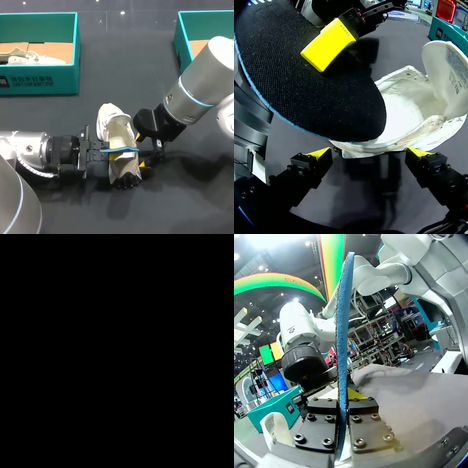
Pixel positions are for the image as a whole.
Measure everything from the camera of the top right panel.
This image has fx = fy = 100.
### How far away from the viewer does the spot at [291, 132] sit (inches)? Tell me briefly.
9.0 in.

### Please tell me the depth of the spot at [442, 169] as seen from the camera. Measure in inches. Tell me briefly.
1.9 in or so.

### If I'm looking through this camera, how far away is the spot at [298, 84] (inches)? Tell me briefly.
About 2.0 in.

